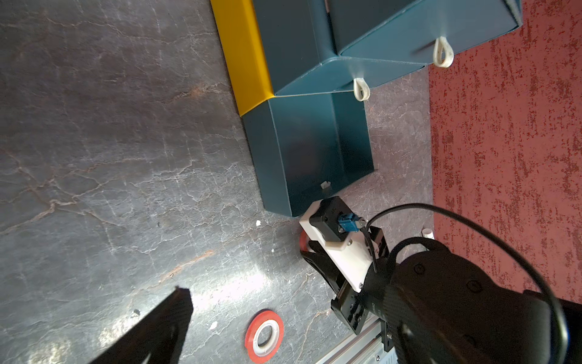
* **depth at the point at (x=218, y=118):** 24 cm
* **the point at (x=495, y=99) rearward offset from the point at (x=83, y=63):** 42 cm
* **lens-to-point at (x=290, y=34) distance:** 16 cm
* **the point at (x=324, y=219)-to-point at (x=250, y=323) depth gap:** 7 cm
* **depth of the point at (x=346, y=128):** 35 cm
